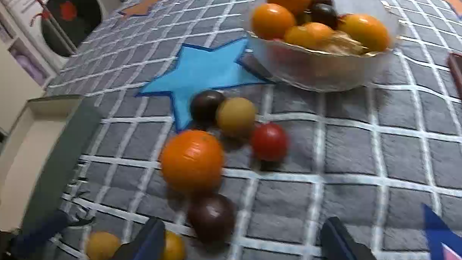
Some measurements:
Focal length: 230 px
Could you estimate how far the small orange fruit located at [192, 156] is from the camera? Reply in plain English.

The depth is 12.5 centimetres.

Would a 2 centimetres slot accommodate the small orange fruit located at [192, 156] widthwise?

no

